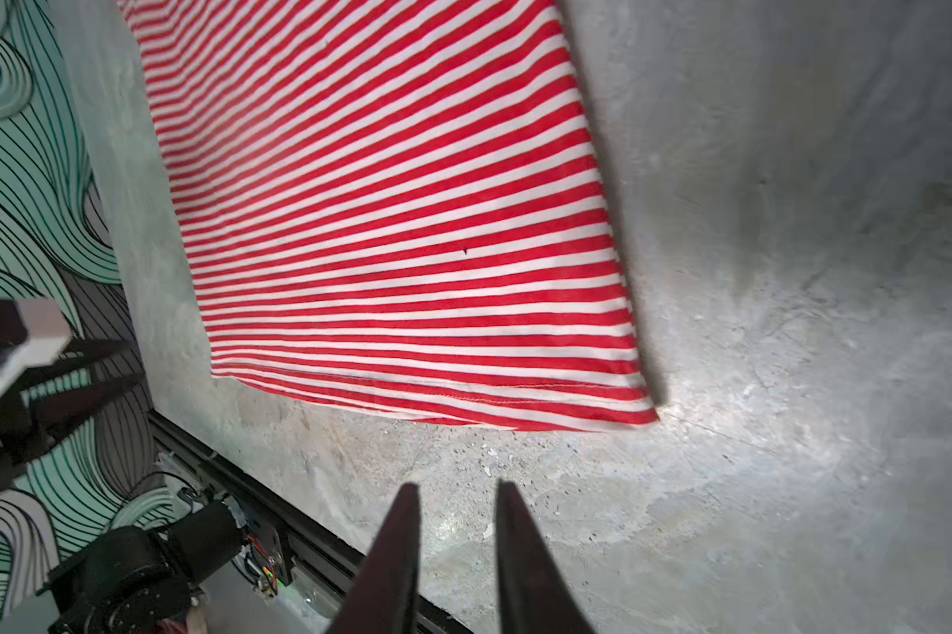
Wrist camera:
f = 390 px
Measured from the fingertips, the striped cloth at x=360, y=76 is 19 centimetres away.
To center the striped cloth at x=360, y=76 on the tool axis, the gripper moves 5 centimetres to the left and 8 centimetres up.
